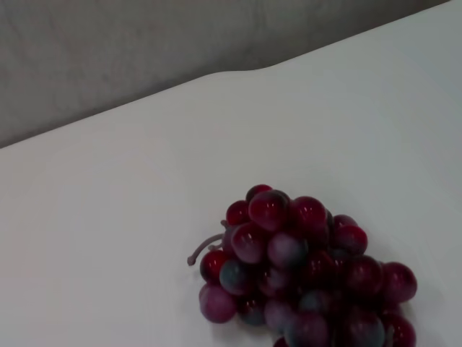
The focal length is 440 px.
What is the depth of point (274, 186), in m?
0.263
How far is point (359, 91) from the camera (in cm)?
30.7
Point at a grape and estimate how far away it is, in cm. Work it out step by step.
Position in the image: (217, 303)
Endpoints: (202, 293), (231, 317)
Apparent span = √((231 - 202)² + (317 - 293)²) = 38 px
True span ≈ 1.7 cm
Depth = focal length · true span / apparent span = 440 · 1.7 / 38 = 19.7 cm
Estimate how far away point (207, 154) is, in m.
0.297
